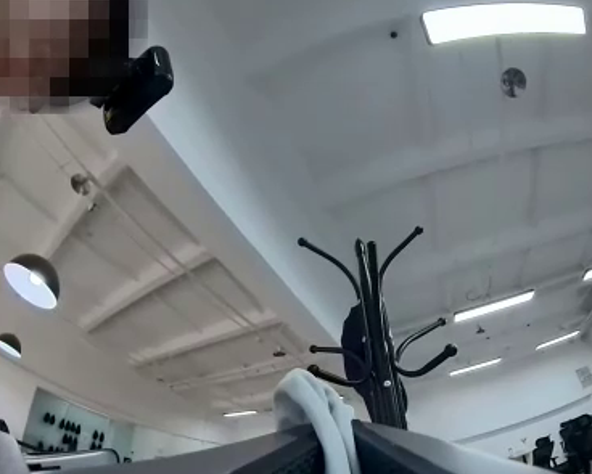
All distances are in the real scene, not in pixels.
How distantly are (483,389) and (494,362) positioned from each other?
0.717m

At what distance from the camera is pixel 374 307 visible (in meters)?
0.458

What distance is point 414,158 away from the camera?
7.991ft

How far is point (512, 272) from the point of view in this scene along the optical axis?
3.012 meters

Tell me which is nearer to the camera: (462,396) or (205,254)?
(205,254)

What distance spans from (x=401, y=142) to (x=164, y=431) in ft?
24.314

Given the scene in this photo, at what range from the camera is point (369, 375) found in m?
0.362

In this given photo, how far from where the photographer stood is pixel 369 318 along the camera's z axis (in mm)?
444

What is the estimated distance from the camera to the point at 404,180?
2584mm

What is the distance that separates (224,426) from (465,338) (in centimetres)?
665.0

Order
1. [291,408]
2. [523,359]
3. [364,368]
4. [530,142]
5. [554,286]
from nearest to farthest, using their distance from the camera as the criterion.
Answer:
1. [291,408]
2. [364,368]
3. [530,142]
4. [554,286]
5. [523,359]

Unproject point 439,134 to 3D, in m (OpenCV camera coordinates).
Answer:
(1.405, -1.136, 2.245)

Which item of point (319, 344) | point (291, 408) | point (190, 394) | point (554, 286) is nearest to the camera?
point (291, 408)

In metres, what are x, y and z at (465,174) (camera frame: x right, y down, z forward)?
(1.867, -0.818, 2.412)

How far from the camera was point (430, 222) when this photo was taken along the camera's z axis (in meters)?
2.818

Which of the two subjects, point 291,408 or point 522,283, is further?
point 522,283

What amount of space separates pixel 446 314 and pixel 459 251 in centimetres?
143.4

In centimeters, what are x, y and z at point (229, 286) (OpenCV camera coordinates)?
(-104.3, 73.5, 372.5)

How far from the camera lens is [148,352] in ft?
15.715

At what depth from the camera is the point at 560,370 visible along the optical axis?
9.600ft

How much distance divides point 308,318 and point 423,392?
503.8cm

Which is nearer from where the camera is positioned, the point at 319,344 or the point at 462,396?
the point at 319,344

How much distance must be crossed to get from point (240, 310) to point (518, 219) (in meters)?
4.555
